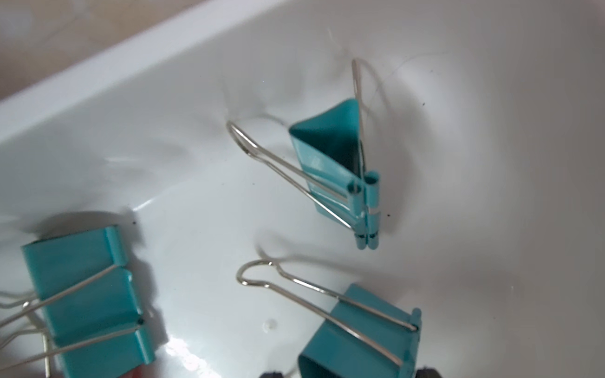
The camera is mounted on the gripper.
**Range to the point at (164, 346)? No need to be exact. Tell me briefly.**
13 centimetres or so.

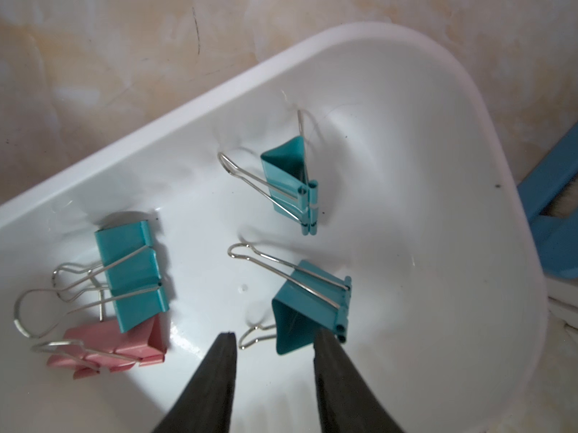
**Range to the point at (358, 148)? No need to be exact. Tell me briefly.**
15 centimetres or so.

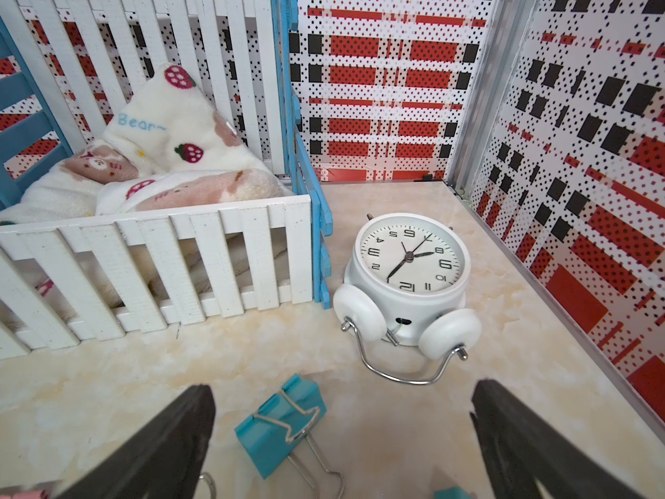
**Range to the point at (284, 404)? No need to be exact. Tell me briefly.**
18 centimetres or so.

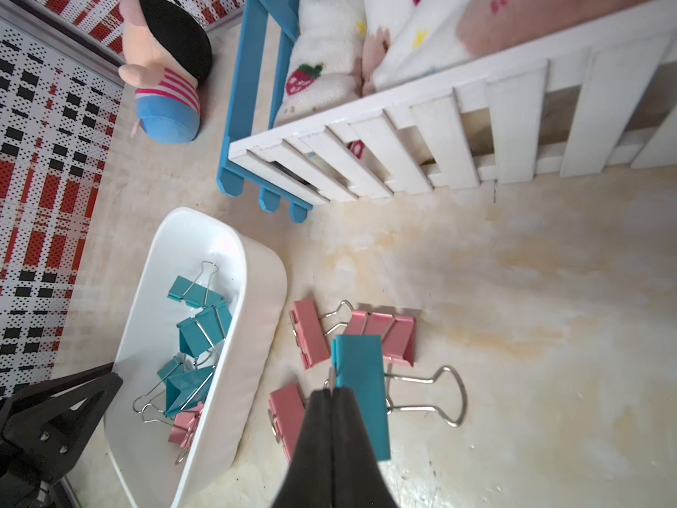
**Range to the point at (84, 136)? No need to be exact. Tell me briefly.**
64 centimetres or so.

